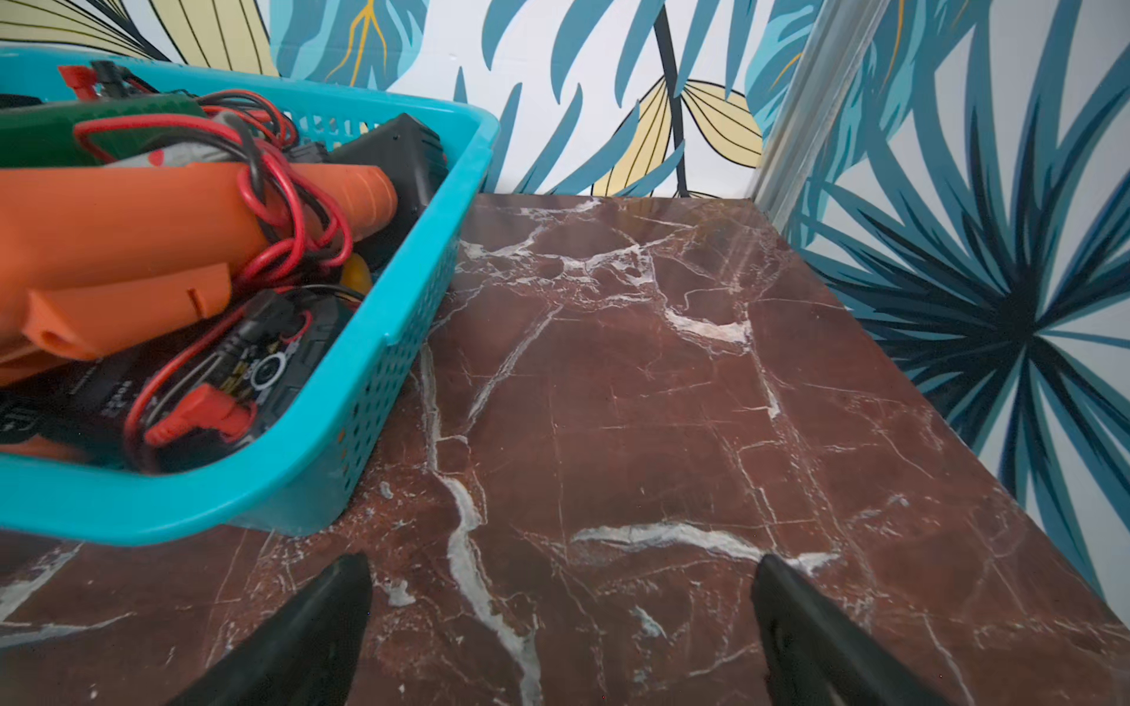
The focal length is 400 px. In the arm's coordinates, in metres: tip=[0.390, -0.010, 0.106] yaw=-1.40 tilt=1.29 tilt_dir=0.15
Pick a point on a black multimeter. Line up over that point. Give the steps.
Black multimeter: pixel (256, 366)
Where the gripper would land: (538, 665)
Offset right in the picture ~ -0.104 m
Offset up in the picture ~ 0.060 m
Picture right, in the arm's axes = (cos(yaw), sin(yaw)) = (cos(-1.40), sin(-1.40)) = (0.170, -0.985)
Picture up, in the arm's axes = (-sin(yaw), cos(yaw)) = (0.985, 0.170)
Move = offset right * picture right + offset up * picture up = -0.104 * (0.170, -0.985) + 0.060 * (0.985, 0.170) = (0.041, 0.113) m
Goal = tip + move = (0.390, -0.010) + (0.041, 0.113) = (0.431, 0.103) m
Length of the move = sqrt(0.041**2 + 0.113**2) = 0.120 m
Lined up before moving (within 0.02 m)? 0.120 >= 0.02, so no
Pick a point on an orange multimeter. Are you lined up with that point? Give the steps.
Orange multimeter: pixel (122, 245)
Where the gripper would land: (538, 665)
Offset right in the picture ~ -0.117 m
Offset up in the picture ~ 0.056 m
Picture right, in the arm's axes = (cos(yaw), sin(yaw)) = (cos(-1.40), sin(-1.40)) = (0.170, -0.985)
Picture up, in the arm's axes = (-sin(yaw), cos(yaw)) = (0.985, 0.170)
Move = offset right * picture right + offset up * picture up = -0.117 * (0.170, -0.985) + 0.056 * (0.985, 0.170) = (0.035, 0.125) m
Goal = tip + move = (0.390, -0.010) + (0.035, 0.125) = (0.425, 0.115) m
Length of the move = sqrt(0.035**2 + 0.125**2) = 0.130 m
Lined up (within 0.02 m)? 0.130 >= 0.02, so no
